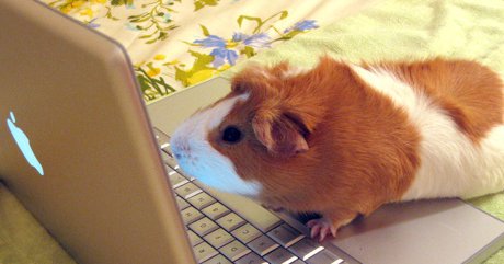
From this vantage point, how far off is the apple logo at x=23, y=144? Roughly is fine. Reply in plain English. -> Roughly 46 centimetres from the viewpoint.
